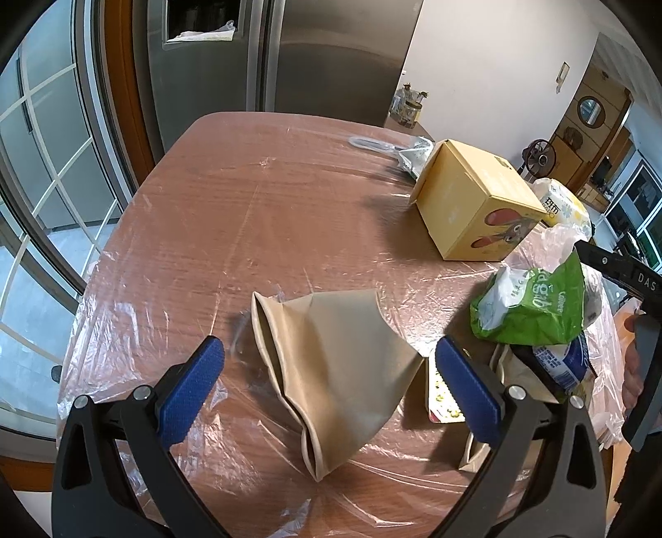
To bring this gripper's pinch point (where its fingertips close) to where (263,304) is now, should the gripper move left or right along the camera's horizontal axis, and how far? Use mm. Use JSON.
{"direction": "left", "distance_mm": 34}

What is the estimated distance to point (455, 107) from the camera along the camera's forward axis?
4.595 ft

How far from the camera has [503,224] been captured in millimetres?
165

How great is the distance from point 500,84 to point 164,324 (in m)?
2.251

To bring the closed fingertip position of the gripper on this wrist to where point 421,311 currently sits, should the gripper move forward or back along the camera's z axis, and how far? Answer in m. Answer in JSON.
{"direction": "forward", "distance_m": 0.040}

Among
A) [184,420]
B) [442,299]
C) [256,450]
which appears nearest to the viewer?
[184,420]

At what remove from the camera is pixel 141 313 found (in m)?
0.131

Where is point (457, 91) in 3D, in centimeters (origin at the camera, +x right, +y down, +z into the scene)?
(90.8, -126.0, 128.9)

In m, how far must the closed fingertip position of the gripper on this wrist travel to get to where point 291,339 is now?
0.019

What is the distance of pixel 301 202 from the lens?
208 mm

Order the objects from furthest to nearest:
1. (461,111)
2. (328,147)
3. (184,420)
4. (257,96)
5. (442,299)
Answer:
1. (461,111)
2. (257,96)
3. (328,147)
4. (442,299)
5. (184,420)

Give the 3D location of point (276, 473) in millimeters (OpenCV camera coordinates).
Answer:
(-27, 105, 100)

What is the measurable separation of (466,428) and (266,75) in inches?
35.98

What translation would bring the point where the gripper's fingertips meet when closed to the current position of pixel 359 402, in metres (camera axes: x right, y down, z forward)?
(0.016, 0.032, -0.015)

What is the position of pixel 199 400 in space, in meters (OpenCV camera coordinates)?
(-0.050, 0.050, 0.080)

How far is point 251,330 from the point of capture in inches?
5.60

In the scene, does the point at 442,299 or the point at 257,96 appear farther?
the point at 257,96

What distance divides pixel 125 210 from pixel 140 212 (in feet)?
0.073

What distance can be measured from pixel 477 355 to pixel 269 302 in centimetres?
15.0

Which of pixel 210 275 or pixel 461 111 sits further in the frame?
pixel 461 111

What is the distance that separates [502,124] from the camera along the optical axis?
1484mm

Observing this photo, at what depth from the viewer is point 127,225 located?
0.165 m

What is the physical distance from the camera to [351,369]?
12.1 cm

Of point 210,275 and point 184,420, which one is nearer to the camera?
point 184,420

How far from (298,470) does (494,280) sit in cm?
20.6

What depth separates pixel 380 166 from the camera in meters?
0.261

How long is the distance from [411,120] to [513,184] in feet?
4.603
